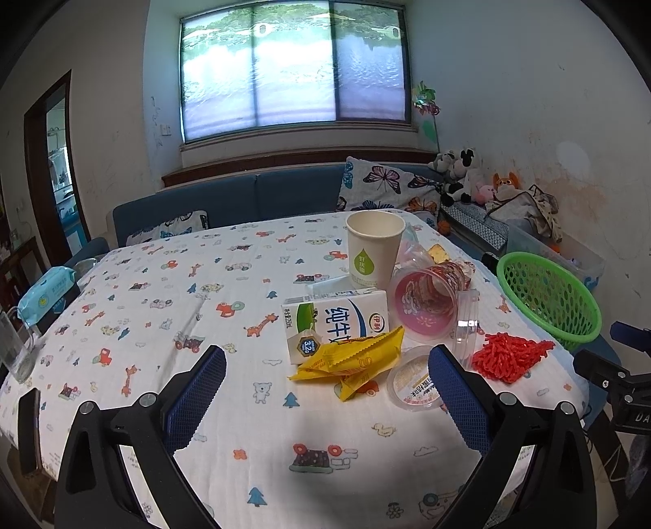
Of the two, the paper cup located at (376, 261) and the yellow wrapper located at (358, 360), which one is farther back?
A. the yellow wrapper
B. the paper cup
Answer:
B
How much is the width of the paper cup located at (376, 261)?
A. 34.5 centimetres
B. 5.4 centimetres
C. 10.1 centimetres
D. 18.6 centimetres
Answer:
B
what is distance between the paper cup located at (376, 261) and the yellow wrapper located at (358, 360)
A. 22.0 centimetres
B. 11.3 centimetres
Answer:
B
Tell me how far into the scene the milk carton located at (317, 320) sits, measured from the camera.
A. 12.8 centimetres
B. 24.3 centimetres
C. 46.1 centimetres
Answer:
B
